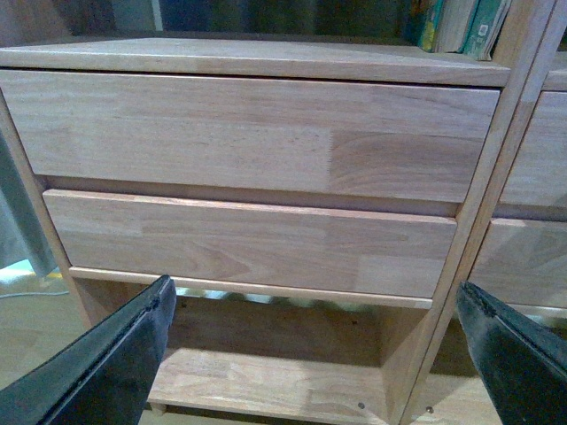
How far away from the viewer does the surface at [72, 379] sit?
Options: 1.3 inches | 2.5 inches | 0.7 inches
2.5 inches

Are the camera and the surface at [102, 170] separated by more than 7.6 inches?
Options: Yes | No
Yes

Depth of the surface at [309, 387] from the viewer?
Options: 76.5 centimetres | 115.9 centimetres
76.5 centimetres

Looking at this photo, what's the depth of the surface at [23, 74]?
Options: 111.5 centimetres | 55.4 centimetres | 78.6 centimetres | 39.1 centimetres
39.1 centimetres

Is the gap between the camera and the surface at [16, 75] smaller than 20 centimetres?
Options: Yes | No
No

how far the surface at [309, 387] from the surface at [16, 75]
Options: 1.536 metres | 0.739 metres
0.739 metres

